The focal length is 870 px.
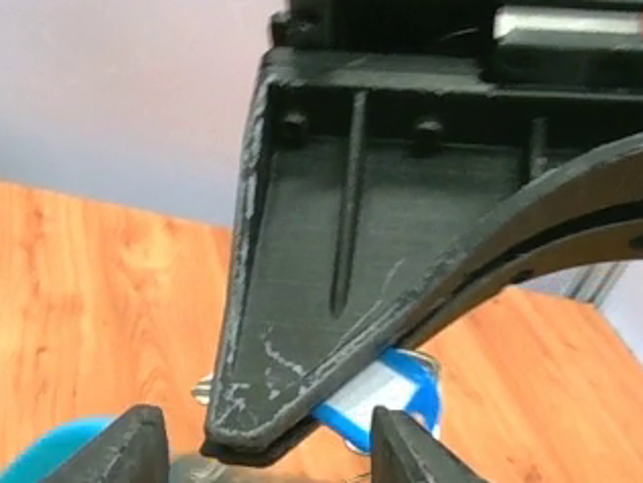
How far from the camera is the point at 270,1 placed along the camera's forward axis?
0.777 meters

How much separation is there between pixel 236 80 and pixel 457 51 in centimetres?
62.3

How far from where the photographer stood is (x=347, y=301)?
0.184 m

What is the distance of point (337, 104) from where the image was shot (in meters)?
0.196

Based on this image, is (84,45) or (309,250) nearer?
(309,250)

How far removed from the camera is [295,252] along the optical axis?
0.625 feet

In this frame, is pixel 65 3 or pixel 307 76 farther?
pixel 65 3

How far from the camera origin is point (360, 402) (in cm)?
17.9

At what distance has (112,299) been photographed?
0.658m

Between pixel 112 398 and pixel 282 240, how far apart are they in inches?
15.99

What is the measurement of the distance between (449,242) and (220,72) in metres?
0.638

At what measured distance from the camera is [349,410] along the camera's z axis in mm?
178

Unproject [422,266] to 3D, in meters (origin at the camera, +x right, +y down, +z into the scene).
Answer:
(0.021, 0.006, 0.187)

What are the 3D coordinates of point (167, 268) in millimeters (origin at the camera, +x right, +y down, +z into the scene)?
(-129, 24, 722)

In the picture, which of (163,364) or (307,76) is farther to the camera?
(163,364)

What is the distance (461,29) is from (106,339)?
47.1cm

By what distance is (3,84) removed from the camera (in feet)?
2.464

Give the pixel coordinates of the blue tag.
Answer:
(400,396)
